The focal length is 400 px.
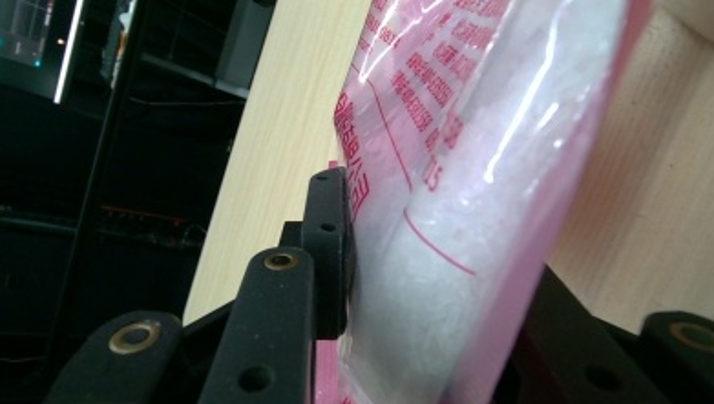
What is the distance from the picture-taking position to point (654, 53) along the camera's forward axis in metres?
0.15

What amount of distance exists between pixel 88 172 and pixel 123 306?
588 millimetres

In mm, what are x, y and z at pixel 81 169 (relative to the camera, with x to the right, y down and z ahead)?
(-1116, -133, 1569)

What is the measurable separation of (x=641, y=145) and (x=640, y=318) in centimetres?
6.3

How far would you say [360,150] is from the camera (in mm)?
108

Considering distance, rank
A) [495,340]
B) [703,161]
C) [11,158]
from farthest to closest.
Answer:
[11,158], [703,161], [495,340]

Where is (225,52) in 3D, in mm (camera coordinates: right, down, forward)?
(-491, -559, 1467)

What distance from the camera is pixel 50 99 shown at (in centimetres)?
134.6

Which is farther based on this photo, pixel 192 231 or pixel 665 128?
pixel 192 231

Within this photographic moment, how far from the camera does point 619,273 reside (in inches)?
5.82

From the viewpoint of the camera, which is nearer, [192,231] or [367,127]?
[367,127]

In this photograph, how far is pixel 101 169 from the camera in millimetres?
1013

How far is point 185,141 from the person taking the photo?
166.7 cm

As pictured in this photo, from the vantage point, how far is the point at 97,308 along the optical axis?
4.430 ft

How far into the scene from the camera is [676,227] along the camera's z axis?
137 millimetres

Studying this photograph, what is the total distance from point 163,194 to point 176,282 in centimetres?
45.6

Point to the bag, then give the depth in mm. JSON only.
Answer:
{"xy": [472, 165], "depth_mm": 65}

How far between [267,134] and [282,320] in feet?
1.31
